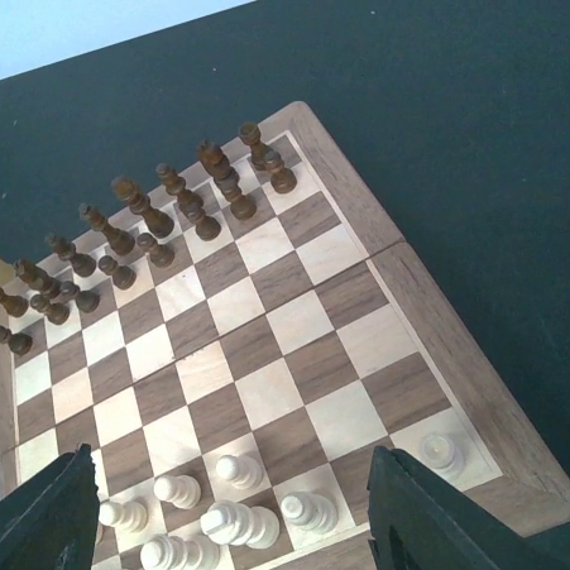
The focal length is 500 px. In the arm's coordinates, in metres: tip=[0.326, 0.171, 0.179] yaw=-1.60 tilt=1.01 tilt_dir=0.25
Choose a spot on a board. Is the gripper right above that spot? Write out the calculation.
Board: at (295, 341)
Where the gripper would land: (380, 534)
Gap right in the picture ~ -0.028 m
Gap up in the picture ~ 0.094 m
Picture right, in the arm's axes = (cos(yaw), sin(yaw)) = (cos(-1.60), sin(-1.60)) = (-0.029, -1.000)
Picture up, in the arm's axes = (-sin(yaw), cos(yaw)) = (1.000, -0.029)
Move = gap right * picture right + gap up * picture up = -0.028 * (-0.029, -1.000) + 0.094 * (1.000, -0.029) = (0.095, 0.025) m
New position = tip + move = (0.326, 0.171) + (0.095, 0.025) = (0.421, 0.196) m
Length of the move = sqrt(0.095**2 + 0.025**2) = 0.098 m
Lined up (within 0.02 m)? 0.098 >= 0.02, so no
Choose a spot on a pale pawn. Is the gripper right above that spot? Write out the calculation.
Pale pawn: at (180, 492)
Where the gripper would land: (380, 534)
Gap right in the picture ~ -0.087 m
Gap up in the picture ~ 0.018 m
Picture right, in the arm's axes = (cos(yaw), sin(yaw)) = (cos(-1.60), sin(-1.60)) = (-0.029, -1.000)
Picture up, in the arm's axes = (-sin(yaw), cos(yaw)) = (1.000, -0.029)
Move = gap right * picture right + gap up * picture up = -0.087 * (-0.029, -1.000) + 0.018 * (1.000, -0.029) = (0.021, 0.086) m
New position = tip + move = (0.326, 0.171) + (0.021, 0.086) = (0.347, 0.257) m
Length of the move = sqrt(0.021**2 + 0.086**2) = 0.089 m
Lined up (within 0.02 m)? 0.089 >= 0.02, so no
